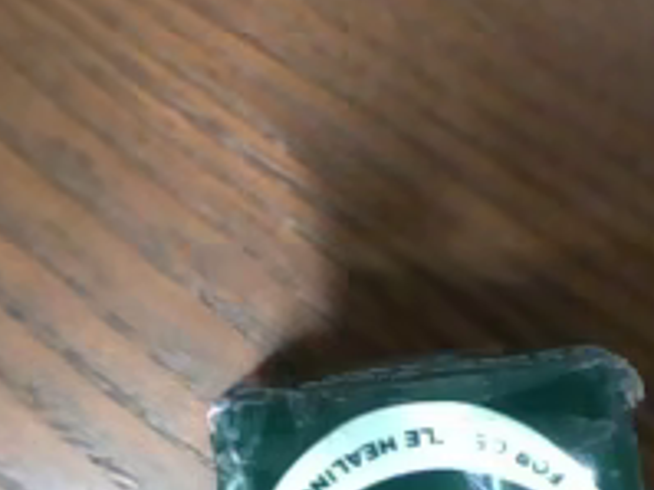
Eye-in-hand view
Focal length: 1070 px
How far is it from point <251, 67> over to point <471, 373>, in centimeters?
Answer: 6.5
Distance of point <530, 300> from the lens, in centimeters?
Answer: 17.9
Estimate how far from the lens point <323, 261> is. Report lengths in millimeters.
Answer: 182
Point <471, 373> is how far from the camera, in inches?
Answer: 6.3
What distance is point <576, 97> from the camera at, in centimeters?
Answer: 17.9
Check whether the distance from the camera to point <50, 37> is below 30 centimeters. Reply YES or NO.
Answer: YES
